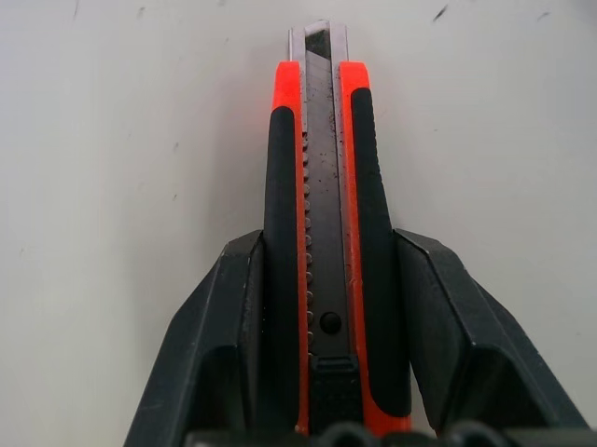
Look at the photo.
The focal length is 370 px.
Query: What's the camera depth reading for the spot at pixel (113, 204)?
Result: Approximately 10.5 cm.
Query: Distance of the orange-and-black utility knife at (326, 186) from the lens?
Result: Approximately 9.7 cm.
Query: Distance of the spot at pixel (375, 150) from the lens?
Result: Approximately 9.4 cm.
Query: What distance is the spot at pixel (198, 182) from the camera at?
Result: Approximately 10.5 cm.
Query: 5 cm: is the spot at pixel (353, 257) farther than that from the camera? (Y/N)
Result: Y.
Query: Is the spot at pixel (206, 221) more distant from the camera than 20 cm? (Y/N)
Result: N.
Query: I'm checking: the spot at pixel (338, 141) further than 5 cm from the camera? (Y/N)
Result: Y.
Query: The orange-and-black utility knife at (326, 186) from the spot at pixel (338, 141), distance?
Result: Approximately 1.4 cm.
